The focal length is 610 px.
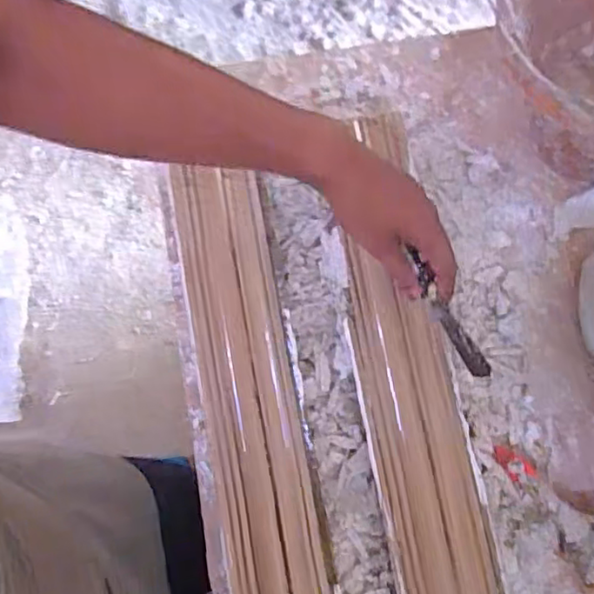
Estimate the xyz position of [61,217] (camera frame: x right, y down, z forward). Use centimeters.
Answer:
(-58.0, -18.2, 174.0)

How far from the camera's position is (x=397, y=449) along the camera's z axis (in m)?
0.57

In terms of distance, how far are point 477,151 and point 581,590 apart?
1.575 feet

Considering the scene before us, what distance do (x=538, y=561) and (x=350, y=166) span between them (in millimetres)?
401

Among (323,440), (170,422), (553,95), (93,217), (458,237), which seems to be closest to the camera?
(553,95)

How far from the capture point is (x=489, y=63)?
0.75m

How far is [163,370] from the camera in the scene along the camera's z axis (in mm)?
1523

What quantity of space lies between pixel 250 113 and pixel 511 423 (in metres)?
0.37

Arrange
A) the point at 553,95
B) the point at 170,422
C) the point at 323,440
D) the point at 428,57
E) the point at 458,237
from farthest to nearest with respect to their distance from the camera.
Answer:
the point at 170,422, the point at 428,57, the point at 458,237, the point at 323,440, the point at 553,95

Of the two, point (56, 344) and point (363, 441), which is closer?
point (363, 441)

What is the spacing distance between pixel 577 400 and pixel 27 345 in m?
1.35

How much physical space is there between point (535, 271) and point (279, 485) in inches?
13.77

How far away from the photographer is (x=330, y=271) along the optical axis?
651mm

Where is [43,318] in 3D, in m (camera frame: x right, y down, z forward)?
(-0.596, 0.068, 1.615)

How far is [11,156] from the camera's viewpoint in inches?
71.87

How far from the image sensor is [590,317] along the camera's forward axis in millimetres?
566

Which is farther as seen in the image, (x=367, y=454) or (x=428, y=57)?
(x=428, y=57)

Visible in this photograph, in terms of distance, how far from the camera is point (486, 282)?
647 mm

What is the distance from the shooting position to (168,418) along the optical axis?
1.47 metres

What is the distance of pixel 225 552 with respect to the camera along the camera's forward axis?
57.5 centimetres

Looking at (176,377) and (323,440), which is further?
(176,377)

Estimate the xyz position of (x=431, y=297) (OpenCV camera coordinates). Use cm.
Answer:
(12.5, 0.1, 55.8)

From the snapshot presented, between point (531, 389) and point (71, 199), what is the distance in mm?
1446
